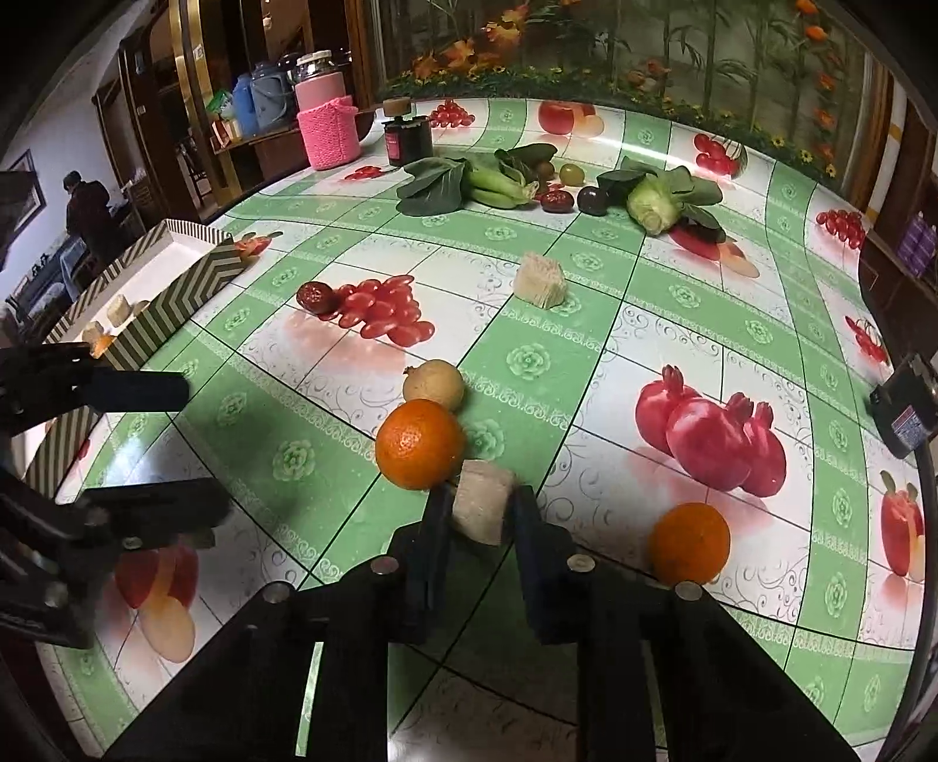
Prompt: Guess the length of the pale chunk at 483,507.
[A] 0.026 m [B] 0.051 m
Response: A

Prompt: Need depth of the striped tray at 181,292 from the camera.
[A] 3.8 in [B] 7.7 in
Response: B

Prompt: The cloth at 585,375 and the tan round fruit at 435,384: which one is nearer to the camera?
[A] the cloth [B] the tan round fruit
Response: B

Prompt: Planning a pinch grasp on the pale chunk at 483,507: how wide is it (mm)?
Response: 17 mm

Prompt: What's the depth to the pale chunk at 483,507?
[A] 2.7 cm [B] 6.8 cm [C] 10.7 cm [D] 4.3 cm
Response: C

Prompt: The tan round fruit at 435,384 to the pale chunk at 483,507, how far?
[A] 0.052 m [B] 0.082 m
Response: A

